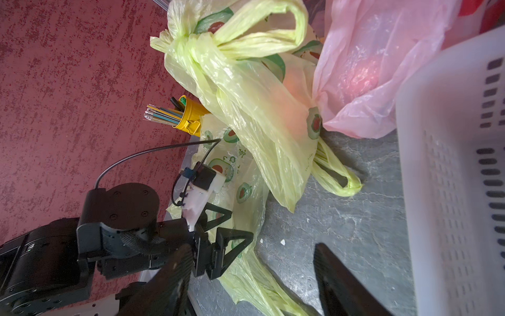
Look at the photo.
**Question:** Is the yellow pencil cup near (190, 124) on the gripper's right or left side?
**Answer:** left

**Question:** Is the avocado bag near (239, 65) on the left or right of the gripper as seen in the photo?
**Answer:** left

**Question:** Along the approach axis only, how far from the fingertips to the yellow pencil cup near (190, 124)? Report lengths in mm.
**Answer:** approximately 409 mm

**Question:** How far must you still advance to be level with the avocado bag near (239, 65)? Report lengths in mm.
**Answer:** approximately 124 mm

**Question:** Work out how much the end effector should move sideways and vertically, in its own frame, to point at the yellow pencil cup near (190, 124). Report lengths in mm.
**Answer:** left: 167 mm, then down: 61 mm

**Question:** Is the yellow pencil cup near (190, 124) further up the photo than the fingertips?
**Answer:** yes

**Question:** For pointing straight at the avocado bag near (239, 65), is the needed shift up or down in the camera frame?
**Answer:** up

